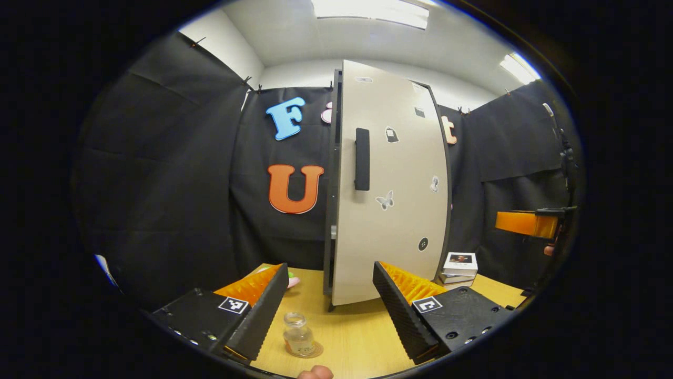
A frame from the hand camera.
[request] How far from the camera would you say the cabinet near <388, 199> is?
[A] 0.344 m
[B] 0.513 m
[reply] A
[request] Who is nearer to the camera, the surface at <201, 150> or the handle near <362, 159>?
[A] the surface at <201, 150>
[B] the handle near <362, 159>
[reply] B
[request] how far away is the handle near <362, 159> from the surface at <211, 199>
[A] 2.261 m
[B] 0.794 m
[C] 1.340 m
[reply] B
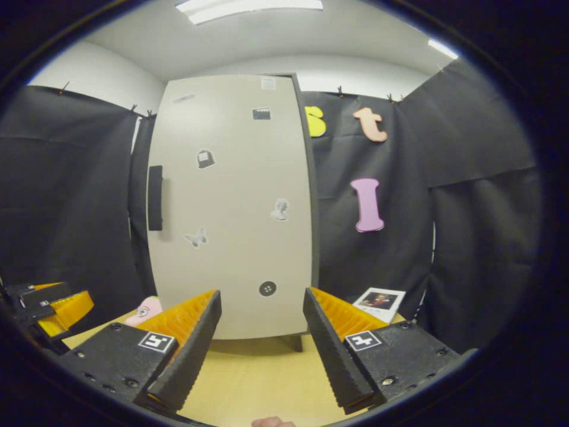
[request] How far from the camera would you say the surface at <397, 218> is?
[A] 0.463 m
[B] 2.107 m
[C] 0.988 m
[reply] C
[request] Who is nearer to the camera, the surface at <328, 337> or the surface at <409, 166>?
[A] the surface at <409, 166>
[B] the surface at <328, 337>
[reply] B
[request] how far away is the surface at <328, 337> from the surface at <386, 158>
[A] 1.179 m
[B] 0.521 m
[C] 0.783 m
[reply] A
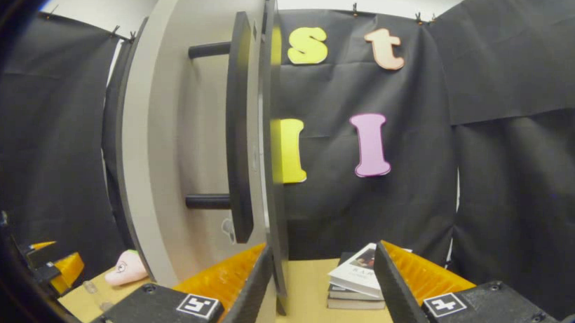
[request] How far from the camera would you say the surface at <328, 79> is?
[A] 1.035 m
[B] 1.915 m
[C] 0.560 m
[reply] A
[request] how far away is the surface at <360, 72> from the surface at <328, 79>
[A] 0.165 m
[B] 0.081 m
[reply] A
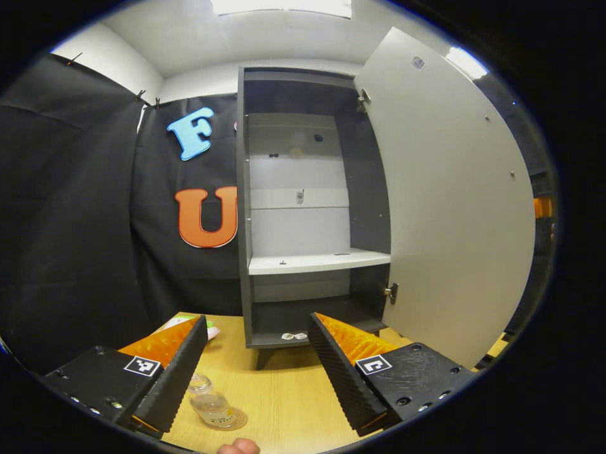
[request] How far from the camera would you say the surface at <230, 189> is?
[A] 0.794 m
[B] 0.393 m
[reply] A
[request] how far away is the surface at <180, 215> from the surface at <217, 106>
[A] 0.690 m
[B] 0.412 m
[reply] A
